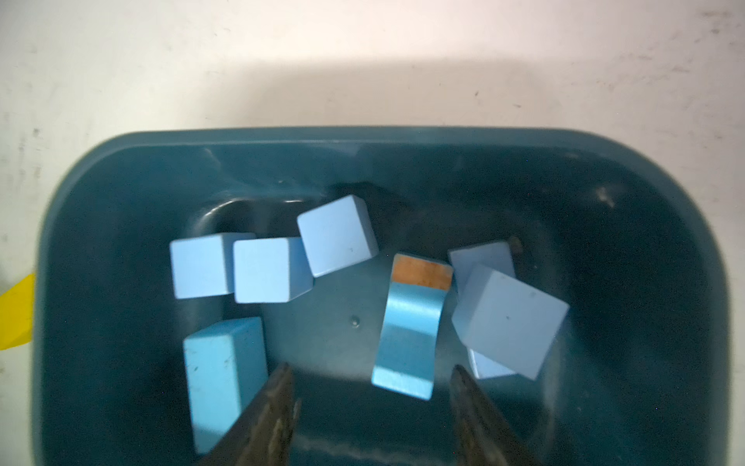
Camera view: the blue arched block @ (x=411, y=322) left or right of the gripper?
=> right
In the gripper's frame, what is the left/right and up/down move toward the dark teal tray @ (x=363, y=137) in centimeters?
=> left 0.4 centimeters, up 7.5 centimeters
would 1 centimeter of forward travel leave the gripper short of the blue arched block @ (x=411, y=322)
=> yes
